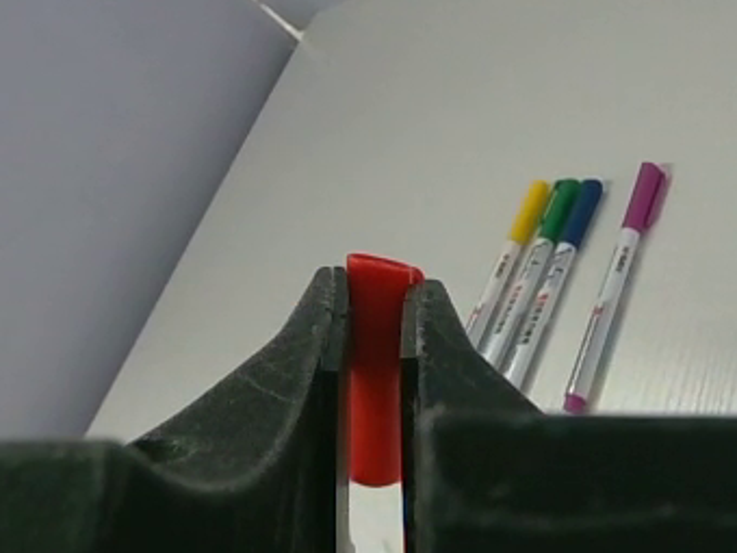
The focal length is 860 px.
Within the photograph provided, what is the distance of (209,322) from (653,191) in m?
0.410

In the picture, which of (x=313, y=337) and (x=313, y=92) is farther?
(x=313, y=92)

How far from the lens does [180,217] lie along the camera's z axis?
901 millimetres

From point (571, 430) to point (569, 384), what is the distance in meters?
0.391

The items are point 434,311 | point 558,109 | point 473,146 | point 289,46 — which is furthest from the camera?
point 289,46

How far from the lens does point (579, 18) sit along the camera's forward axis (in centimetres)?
57.3

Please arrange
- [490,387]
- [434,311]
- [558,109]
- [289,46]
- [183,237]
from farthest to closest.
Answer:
[289,46] → [183,237] → [558,109] → [434,311] → [490,387]

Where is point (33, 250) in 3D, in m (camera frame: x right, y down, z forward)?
(-0.308, -0.026, 0.808)

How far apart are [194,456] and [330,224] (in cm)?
59.7

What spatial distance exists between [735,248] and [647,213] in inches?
2.19

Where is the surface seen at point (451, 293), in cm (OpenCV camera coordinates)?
(5.1, 1.0, 52.3)

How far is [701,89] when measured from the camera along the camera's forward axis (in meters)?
0.456

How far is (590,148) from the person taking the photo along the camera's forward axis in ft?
1.634

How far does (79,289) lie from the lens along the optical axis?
834 millimetres

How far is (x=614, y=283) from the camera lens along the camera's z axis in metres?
0.423

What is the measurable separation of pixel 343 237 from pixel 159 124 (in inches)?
13.20

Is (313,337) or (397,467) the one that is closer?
(313,337)

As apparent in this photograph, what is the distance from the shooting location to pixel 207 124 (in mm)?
921

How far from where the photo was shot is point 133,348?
80.4cm

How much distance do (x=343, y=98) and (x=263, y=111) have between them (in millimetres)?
145

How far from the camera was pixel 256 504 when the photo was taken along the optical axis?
6.4cm

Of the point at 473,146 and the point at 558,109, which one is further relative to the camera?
the point at 473,146

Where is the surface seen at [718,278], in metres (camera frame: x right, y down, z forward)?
(0.163, 0.001, 0.389)
